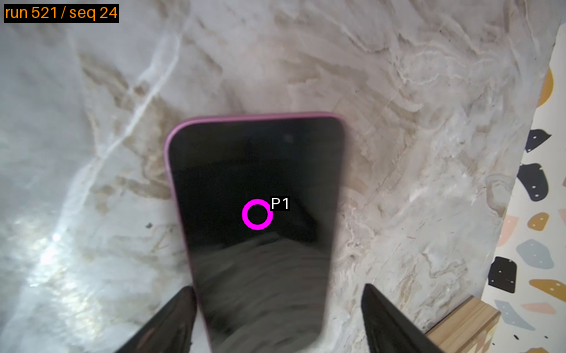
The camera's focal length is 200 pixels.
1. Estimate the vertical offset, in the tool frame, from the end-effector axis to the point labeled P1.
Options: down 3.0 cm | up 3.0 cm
up 3.0 cm
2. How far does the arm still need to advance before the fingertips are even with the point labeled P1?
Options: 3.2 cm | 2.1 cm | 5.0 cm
2.1 cm
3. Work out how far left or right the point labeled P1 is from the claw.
Left 1.1 cm.
